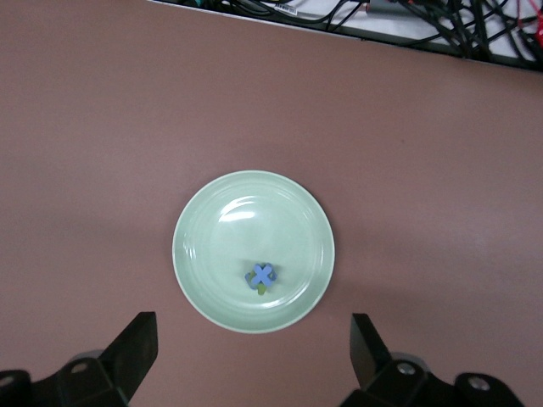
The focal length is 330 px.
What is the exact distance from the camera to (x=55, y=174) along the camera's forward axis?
443 millimetres

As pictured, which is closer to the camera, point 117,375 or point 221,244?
point 117,375

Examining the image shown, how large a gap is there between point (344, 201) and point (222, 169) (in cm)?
16.3

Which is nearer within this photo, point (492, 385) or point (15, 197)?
point (492, 385)

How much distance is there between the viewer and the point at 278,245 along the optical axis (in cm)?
42.2

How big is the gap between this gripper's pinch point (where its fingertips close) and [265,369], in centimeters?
30.0

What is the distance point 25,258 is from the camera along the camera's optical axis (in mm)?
445

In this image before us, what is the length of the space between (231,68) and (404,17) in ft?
0.77

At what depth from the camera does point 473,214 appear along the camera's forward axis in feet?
1.35

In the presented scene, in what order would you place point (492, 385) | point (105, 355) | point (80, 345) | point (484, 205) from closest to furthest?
point (492, 385) < point (105, 355) < point (484, 205) < point (80, 345)

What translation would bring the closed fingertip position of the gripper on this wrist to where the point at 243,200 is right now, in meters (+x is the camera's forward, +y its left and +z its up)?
(0.258, 0.028, 0.071)

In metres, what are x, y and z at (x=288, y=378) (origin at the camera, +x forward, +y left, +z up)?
(0.423, -0.019, -0.222)

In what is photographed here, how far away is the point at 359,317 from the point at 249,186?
0.29m

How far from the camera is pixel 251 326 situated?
1.335 feet

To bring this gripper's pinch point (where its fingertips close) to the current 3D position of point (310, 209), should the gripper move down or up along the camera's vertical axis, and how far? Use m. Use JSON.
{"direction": "up", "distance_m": 0.060}

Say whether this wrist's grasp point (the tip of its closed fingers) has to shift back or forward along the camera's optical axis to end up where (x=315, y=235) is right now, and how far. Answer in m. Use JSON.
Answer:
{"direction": "forward", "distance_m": 0.250}

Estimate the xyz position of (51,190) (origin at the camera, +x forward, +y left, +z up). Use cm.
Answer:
(44.3, 30.3, 2.3)

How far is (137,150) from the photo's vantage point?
1.434ft

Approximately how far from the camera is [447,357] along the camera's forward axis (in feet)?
1.35

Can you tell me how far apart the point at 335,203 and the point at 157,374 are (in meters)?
0.33

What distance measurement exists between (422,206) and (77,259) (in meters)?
0.46

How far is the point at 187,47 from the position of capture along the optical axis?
43.5cm

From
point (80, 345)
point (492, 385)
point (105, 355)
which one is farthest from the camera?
point (80, 345)

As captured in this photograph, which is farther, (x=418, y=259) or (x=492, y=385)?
(x=418, y=259)

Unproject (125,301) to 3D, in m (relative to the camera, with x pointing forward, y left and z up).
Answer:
(0.436, 0.199, -0.126)

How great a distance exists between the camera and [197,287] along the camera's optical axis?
0.42m

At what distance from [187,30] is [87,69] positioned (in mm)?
146
